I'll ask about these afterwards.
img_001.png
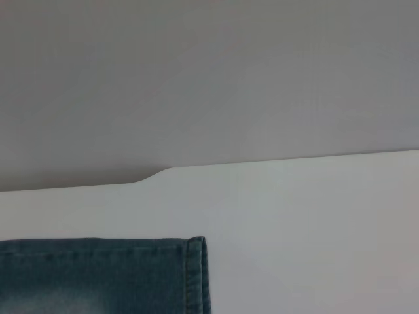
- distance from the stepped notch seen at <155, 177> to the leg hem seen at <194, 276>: 166 mm.
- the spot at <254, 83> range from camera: 419 mm.
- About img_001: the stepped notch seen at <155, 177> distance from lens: 539 mm.
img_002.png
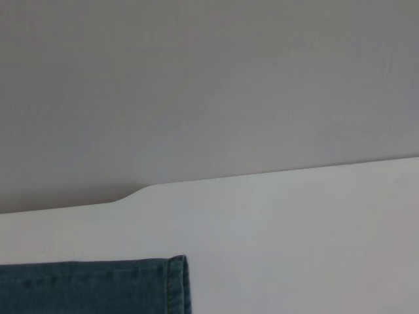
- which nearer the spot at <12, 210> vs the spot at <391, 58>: The spot at <391, 58>.
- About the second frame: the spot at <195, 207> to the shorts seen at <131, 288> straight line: 124 mm.
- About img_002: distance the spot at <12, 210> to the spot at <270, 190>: 363 mm.
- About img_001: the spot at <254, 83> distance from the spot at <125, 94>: 141 mm.
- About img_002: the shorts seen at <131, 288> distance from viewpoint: 428 mm.
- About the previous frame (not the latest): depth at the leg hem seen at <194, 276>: 419 mm.
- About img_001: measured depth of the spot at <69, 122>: 473 mm.
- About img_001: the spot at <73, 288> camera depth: 433 mm.
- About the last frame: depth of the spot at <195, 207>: 501 mm.
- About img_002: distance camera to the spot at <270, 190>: 505 mm.
